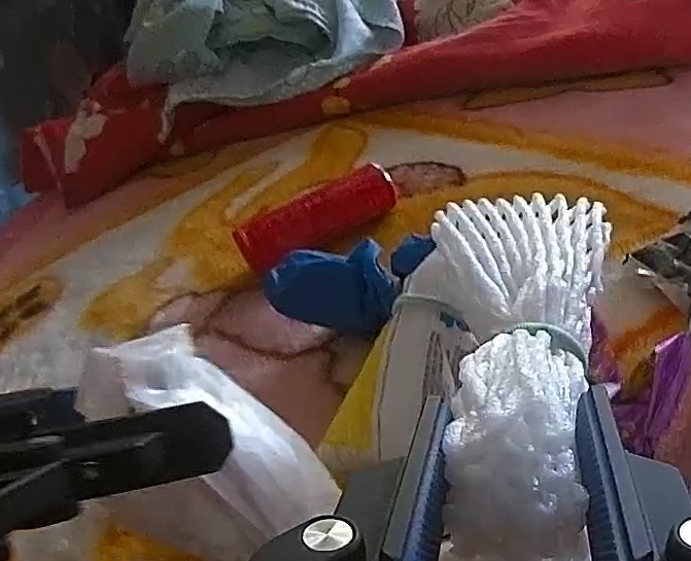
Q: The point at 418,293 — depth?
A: approximately 0.217 m
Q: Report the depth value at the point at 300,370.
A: approximately 0.285 m
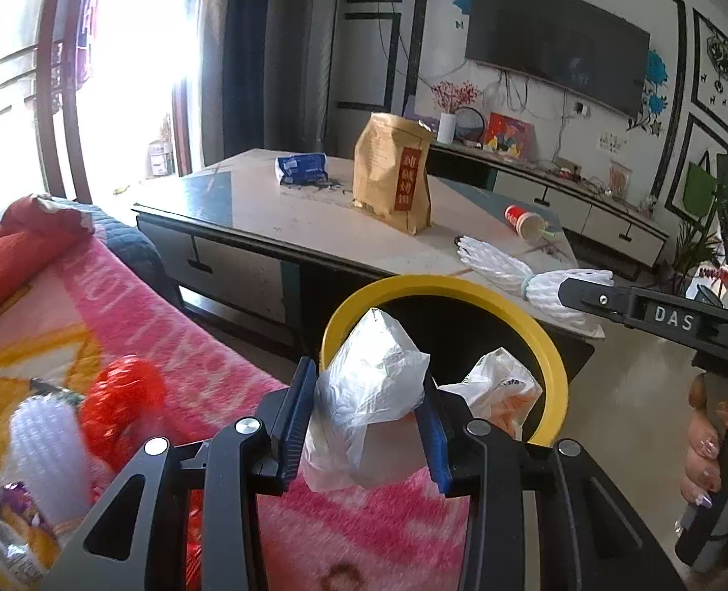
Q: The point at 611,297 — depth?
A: approximately 0.130 m
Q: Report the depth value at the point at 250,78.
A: approximately 1.461 m
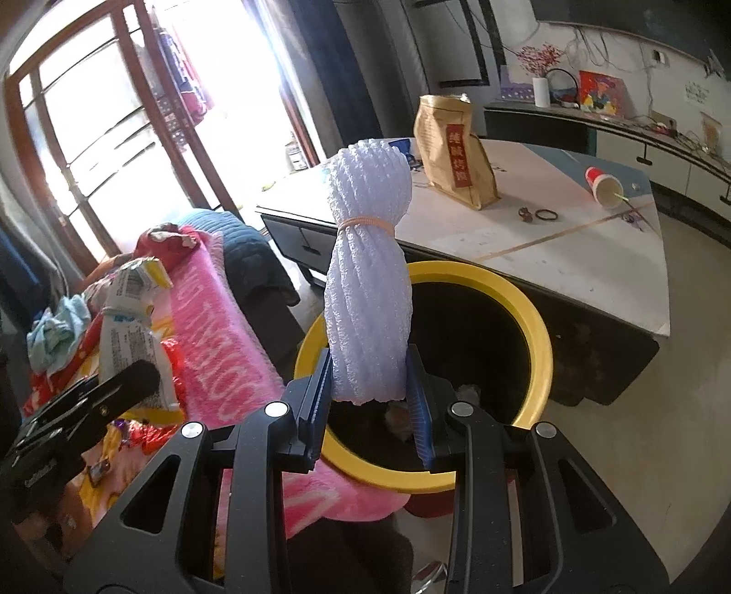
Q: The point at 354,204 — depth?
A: approximately 0.131 m
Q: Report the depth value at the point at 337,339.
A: approximately 0.107 m
